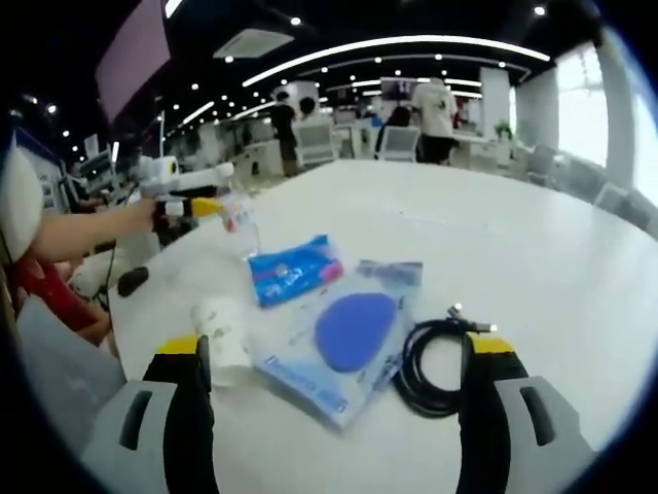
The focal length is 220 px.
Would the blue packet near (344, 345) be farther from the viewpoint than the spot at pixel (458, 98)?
No
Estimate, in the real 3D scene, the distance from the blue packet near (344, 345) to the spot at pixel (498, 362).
About 16.0 centimetres
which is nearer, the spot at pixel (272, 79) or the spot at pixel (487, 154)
The spot at pixel (487, 154)
